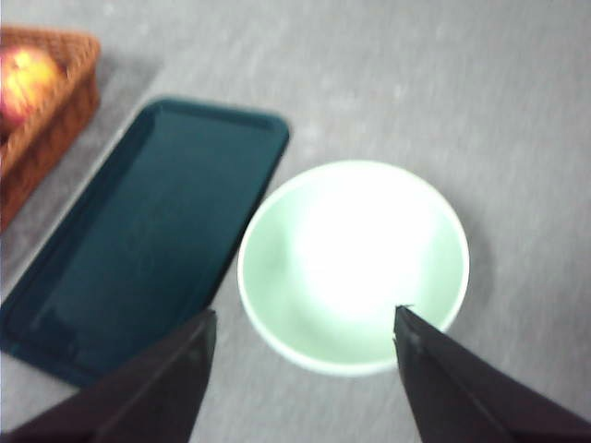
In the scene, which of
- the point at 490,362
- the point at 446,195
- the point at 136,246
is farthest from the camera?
the point at 136,246

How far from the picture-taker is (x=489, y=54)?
0.38m

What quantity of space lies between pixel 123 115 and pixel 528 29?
0.41 meters

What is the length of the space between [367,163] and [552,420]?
0.29 meters

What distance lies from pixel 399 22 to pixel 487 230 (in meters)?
0.25

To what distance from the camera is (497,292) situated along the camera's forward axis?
0.912 ft

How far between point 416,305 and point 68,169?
345 millimetres

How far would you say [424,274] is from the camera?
0.956 ft

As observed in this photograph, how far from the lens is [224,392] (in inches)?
10.91

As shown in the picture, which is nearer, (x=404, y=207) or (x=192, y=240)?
(x=404, y=207)

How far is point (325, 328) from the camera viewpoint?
287 mm

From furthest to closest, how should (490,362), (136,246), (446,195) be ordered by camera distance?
(136,246) > (446,195) > (490,362)

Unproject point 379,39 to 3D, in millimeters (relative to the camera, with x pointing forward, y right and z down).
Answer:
(423, 77, -183)

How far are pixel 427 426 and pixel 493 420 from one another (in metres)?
0.03

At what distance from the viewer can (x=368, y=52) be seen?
416 millimetres

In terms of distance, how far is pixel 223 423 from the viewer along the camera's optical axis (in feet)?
0.88

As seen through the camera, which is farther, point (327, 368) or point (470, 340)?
point (470, 340)

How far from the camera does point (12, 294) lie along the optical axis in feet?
1.11

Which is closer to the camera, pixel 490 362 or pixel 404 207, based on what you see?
pixel 490 362

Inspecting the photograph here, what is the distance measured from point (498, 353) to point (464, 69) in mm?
252

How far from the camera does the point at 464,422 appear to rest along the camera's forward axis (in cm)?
8.1

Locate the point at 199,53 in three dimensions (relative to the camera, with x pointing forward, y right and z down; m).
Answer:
(0.463, -0.114, -0.184)

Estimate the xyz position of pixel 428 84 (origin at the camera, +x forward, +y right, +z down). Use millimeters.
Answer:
(380, 113, -123)
